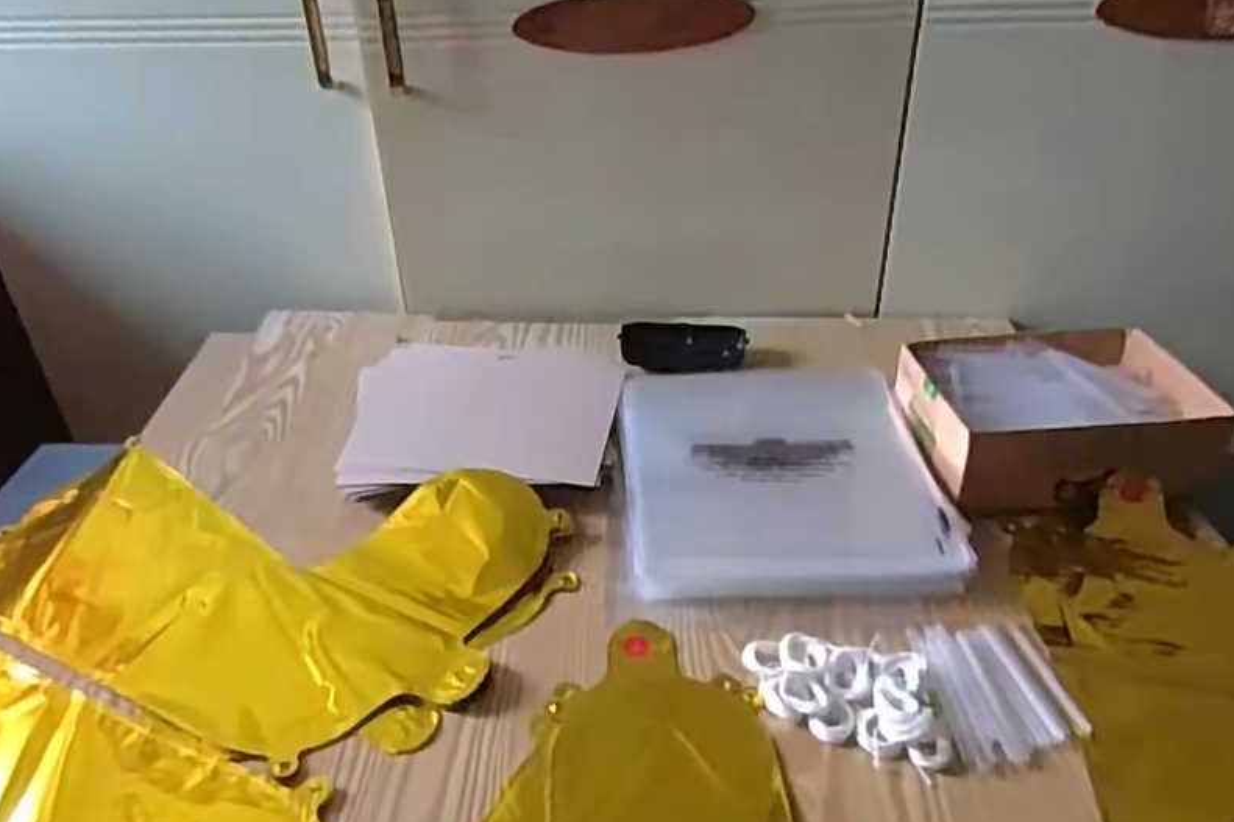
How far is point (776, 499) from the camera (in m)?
0.67
